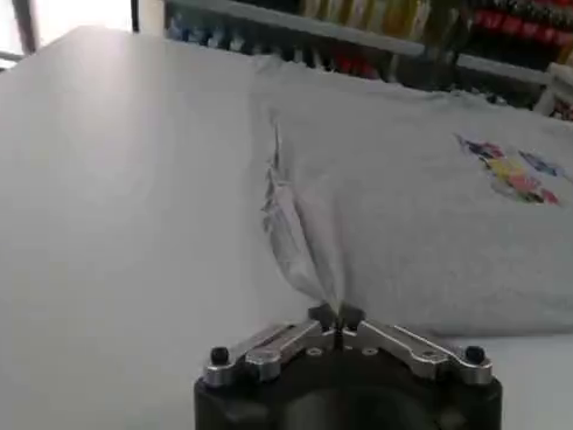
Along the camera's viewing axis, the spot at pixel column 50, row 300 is 21 cm out.
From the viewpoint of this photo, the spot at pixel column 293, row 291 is 24 cm away.
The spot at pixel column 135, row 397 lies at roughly 17 cm from the camera.
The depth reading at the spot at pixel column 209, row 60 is 55 cm.
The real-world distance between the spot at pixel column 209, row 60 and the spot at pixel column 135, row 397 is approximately 48 cm.
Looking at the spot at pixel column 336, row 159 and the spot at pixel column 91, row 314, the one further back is the spot at pixel column 336, row 159.
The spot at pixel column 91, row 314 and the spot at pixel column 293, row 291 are 11 cm apart.
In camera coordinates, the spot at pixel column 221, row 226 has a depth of 28 cm.
